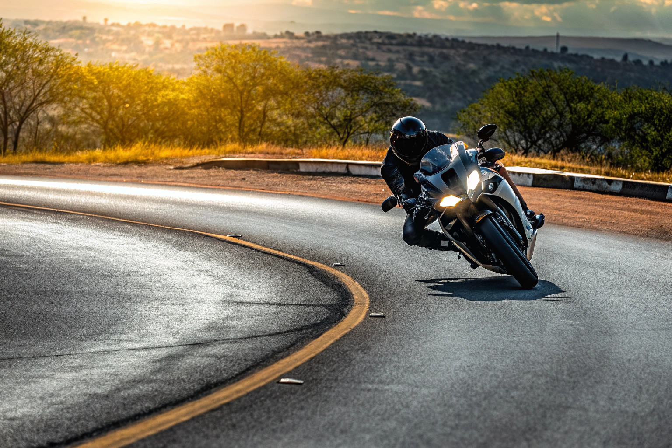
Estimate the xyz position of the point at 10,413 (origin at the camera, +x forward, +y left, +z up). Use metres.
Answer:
(3.97, 1.91, -1.11)

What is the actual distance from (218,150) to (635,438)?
22.0 metres

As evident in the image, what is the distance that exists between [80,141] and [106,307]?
45.0 metres

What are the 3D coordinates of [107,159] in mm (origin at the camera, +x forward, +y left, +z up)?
(23875, 8050, 2261)

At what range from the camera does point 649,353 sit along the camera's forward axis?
5.04 metres

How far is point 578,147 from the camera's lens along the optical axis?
114 feet

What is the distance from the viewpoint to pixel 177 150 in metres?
24.8

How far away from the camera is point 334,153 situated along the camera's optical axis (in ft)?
72.3

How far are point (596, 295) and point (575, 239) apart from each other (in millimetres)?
3804

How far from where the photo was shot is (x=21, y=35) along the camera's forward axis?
3738 centimetres

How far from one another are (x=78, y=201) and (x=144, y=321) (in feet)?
29.0

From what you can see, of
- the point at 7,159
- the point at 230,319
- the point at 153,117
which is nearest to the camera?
the point at 230,319

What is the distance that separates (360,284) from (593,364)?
3.23 m

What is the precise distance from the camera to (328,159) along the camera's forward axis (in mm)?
20219

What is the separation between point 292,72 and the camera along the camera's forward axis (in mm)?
44719

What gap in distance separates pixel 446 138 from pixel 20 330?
16.7ft

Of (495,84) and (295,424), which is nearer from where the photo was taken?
(295,424)

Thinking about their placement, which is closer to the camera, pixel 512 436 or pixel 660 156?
pixel 512 436

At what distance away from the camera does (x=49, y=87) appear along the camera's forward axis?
38.8 m

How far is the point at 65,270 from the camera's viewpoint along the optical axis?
26.6ft

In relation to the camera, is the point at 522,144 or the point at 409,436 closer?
the point at 409,436

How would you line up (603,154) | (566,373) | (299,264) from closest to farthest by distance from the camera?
(566,373), (299,264), (603,154)

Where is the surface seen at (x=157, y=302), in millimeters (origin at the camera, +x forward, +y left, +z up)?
(6824, 1802, -792)
